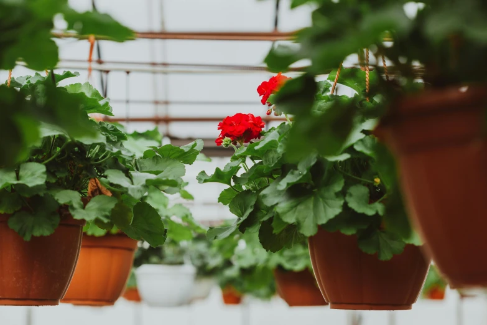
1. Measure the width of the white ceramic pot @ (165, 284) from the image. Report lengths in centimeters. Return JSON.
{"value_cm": 20.9}
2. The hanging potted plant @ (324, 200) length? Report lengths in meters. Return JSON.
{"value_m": 0.548}
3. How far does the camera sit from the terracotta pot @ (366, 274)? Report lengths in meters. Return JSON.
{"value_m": 1.845}
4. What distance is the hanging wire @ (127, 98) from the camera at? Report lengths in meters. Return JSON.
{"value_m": 3.055}
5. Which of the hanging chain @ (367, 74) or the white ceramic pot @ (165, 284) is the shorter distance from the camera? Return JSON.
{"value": "hanging chain"}
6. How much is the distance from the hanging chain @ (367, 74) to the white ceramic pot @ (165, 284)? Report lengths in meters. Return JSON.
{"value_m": 1.729}
